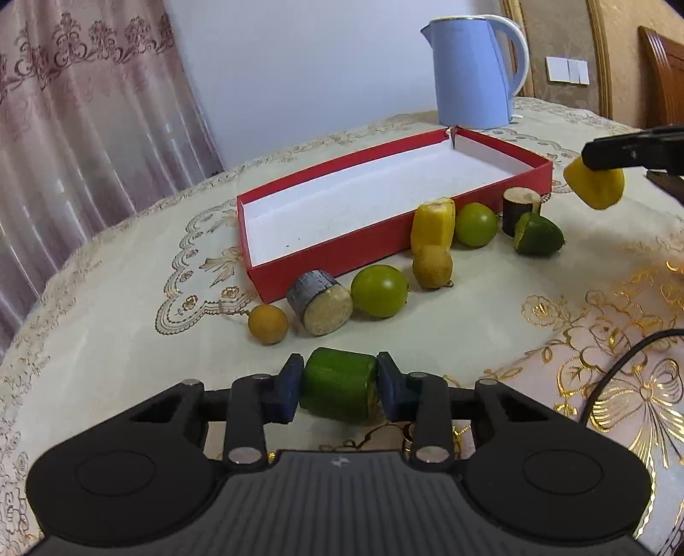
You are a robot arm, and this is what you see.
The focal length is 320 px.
If someone meant to list the small lemon-like fruit at (x=267, y=323) and the cut lime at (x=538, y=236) from left to right but mistakenly went right to left, which would they name first, the cut lime or the small lemon-like fruit at (x=267, y=323)?
The cut lime.
To push the cut lime toward the green round fruit at (x=378, y=288), which side of the cut lime does my hand go on, left or right, from the camera's view?
Right.
If the arm was aimed at the small lemon-like fruit at (x=267, y=323) but stopped at the green round fruit at (x=378, y=288), on which side of its target did it miss, right or left?
Right.
